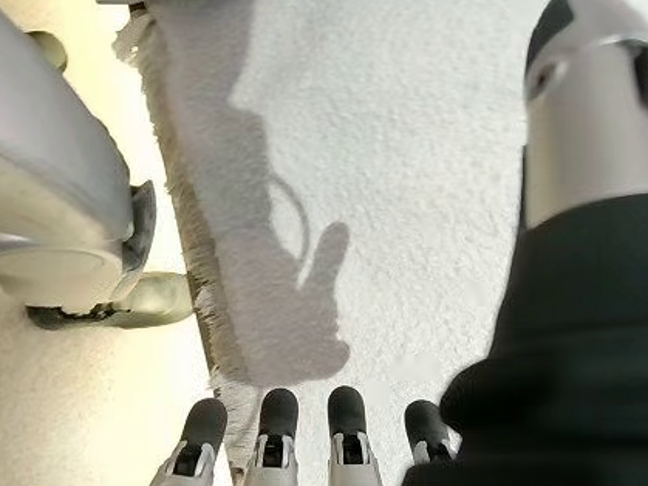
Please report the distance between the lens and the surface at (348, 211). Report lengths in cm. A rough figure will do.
31 centimetres.
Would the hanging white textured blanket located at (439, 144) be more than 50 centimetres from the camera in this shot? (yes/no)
No.
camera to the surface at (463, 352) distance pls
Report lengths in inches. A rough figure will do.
11 inches.
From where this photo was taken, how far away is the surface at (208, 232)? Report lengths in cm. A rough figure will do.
35 centimetres.
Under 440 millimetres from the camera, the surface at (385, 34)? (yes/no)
Yes.
